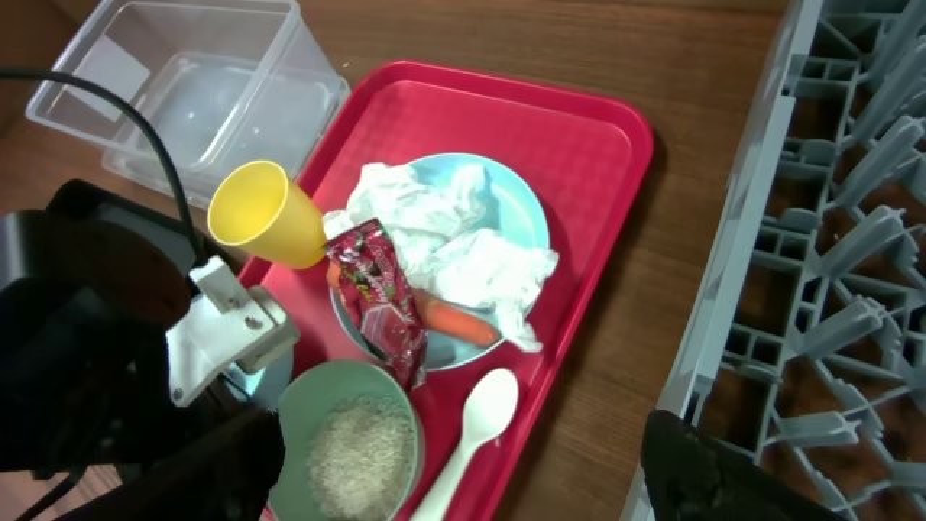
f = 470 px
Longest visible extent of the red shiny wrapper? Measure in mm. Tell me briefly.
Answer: around 122 mm
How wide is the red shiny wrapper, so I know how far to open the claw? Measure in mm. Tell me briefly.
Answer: About 48 mm across.
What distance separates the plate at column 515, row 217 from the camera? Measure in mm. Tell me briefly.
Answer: Depth: 368 mm.
